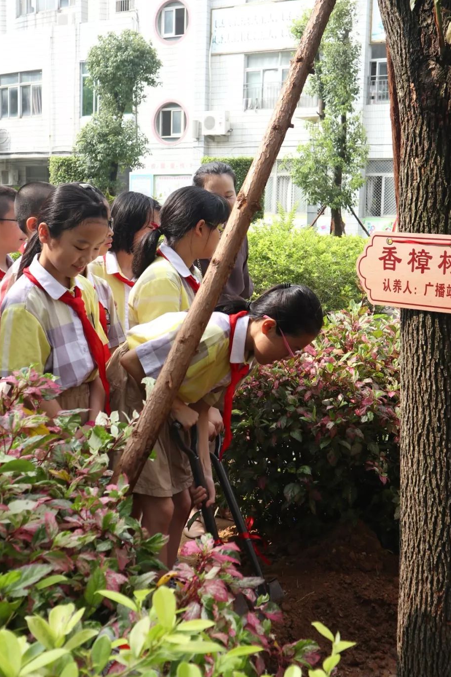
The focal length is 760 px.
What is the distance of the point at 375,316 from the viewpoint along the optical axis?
401 cm

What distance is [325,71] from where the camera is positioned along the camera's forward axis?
1845 cm

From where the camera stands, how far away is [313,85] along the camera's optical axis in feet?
60.6

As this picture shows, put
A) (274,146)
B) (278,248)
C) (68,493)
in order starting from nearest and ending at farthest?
(68,493) → (274,146) → (278,248)

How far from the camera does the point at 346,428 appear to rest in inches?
123

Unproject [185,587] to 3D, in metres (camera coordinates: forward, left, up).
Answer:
(1.21, 0.06, -0.39)

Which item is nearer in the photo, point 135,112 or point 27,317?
point 27,317

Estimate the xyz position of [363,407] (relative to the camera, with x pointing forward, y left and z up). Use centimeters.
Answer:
(312, -57, -28)

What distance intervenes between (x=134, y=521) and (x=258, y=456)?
1939 millimetres

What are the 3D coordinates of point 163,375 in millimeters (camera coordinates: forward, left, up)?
(1923, 157, -92)

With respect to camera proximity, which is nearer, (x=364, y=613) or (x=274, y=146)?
(x=274, y=146)

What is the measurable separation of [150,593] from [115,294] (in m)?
2.61

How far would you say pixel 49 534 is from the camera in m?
1.23

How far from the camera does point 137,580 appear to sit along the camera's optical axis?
4.16 ft

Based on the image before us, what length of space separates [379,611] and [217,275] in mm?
1731

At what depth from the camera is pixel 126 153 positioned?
847 inches

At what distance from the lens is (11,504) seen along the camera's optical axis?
3.98ft

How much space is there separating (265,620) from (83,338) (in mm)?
1511

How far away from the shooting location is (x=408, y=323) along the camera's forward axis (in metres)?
2.32

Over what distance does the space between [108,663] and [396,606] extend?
7.23 ft

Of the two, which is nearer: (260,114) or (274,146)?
(274,146)

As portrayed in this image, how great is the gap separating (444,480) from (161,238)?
1856 mm

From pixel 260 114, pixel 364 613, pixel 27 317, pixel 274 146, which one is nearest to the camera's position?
pixel 274 146
